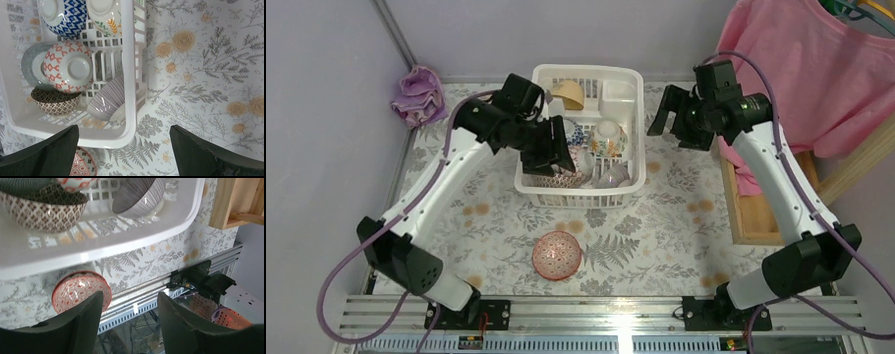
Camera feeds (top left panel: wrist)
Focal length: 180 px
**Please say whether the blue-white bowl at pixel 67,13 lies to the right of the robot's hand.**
no

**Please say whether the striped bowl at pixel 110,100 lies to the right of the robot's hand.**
no

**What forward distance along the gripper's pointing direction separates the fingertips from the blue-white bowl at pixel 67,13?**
297 mm

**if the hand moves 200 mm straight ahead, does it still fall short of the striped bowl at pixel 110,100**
no

